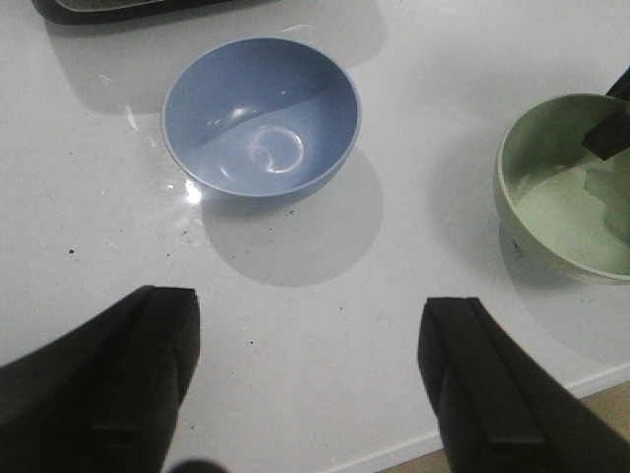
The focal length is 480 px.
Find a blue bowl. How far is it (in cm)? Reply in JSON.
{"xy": [261, 117], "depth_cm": 38.4}
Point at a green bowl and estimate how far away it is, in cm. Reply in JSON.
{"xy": [561, 197], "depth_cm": 35.4}
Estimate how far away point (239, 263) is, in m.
0.340
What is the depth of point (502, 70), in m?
0.418
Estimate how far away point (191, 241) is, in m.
0.347
